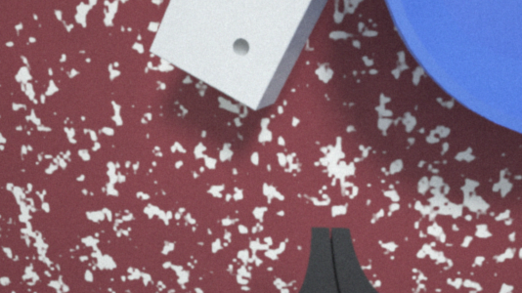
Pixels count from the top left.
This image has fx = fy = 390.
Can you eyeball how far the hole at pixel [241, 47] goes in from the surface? 0.007 m
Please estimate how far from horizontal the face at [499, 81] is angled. 48 deg
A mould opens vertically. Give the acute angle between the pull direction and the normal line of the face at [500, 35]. 0 deg
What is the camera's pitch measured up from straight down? 17 deg
